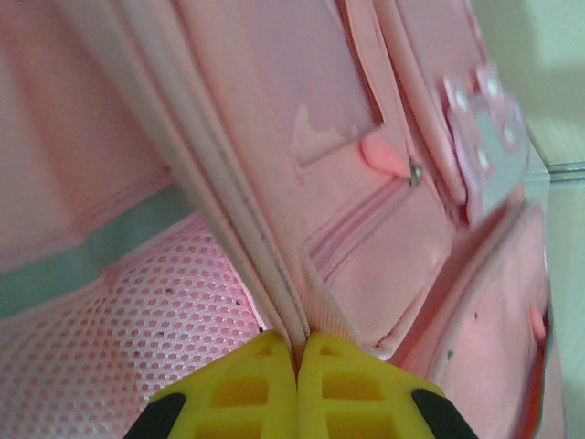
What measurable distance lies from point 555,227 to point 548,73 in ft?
1.088

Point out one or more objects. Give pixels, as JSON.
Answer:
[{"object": "edge piping", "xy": [228, 210]}]

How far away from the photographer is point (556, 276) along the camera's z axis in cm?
67.0

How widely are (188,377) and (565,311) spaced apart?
2.563 feet

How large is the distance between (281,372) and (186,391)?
0.060 ft

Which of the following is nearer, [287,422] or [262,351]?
[287,422]

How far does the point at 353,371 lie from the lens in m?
0.072

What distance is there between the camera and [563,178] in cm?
71.3

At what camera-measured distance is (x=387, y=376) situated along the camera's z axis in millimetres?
69

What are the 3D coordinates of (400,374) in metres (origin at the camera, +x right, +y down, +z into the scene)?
(0.021, 0.030, 0.069)

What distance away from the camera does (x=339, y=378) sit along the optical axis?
7.1cm

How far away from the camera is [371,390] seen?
0.070 m

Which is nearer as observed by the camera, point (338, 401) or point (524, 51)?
point (338, 401)

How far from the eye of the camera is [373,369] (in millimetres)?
71

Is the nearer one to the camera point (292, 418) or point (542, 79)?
point (292, 418)

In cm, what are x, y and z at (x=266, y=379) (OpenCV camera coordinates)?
(-0.5, 3.2, 7.0)

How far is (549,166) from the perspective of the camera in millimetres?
719
